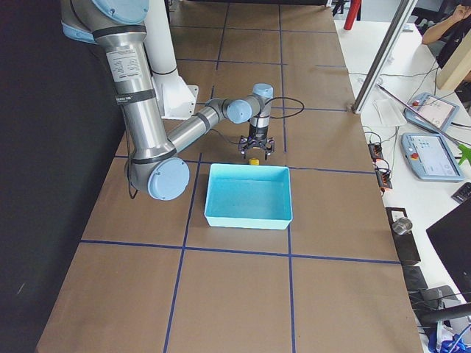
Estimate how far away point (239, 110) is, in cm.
90.5
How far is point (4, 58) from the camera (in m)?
0.717
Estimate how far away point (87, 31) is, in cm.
64.0
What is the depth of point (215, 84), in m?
1.578
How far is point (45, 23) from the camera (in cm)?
85.5
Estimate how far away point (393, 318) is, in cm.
88.8
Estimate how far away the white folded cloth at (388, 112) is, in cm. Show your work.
Endpoints: (372, 112), (404, 112)
Actual size: about 17.5 cm
Apparent size = 404 - 372 = 32 px
Focal length: about 270 px
Depth = focal length * actual size / apparent size = 270 * 17.5 / 32 = 147.7 cm
